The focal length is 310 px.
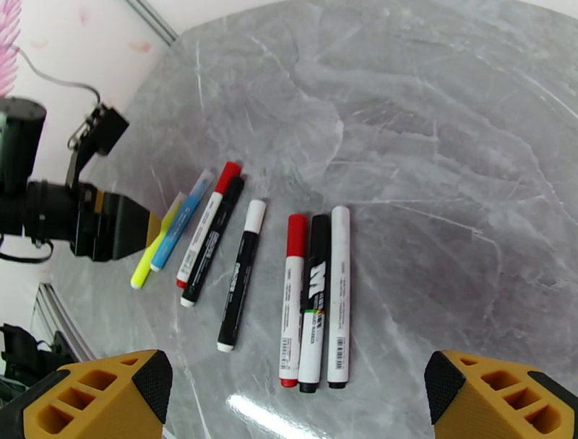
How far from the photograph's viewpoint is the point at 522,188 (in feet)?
0.659

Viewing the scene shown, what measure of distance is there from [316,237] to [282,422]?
16.2cm

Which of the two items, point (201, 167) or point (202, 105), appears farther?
point (202, 105)

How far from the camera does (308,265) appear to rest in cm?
24.6

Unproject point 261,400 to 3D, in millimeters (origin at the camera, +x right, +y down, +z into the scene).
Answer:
(-30, 154, 228)

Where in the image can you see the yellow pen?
(152, 249)

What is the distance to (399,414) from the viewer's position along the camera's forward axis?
0.181 meters

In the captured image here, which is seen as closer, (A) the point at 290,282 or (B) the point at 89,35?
(A) the point at 290,282

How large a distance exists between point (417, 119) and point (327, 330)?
209mm

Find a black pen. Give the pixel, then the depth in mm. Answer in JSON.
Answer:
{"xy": [315, 302], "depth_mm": 228}

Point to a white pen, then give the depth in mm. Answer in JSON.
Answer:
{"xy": [339, 289], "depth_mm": 226}

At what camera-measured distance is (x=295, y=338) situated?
22.5 cm

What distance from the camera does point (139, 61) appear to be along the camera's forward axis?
24.71 inches

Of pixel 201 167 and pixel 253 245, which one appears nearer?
pixel 253 245

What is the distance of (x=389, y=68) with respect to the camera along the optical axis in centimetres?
30.6

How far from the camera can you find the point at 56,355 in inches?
12.86

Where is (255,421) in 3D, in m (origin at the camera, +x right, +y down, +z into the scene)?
(-0.036, 0.175, 0.221)

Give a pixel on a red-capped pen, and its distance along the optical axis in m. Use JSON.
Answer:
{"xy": [293, 302], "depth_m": 0.236}

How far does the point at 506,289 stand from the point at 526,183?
0.094m

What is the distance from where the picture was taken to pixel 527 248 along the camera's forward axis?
0.605 ft

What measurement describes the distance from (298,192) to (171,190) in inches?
7.43
